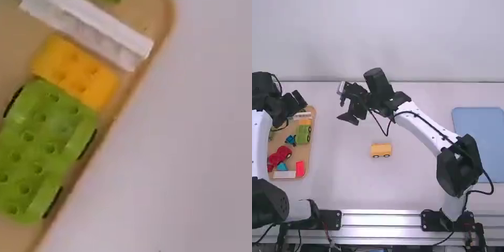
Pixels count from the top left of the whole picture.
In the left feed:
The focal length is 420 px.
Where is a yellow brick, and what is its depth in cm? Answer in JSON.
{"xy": [74, 71], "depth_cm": 30.4}
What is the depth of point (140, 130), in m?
0.34
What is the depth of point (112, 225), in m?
0.33
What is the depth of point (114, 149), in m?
0.33
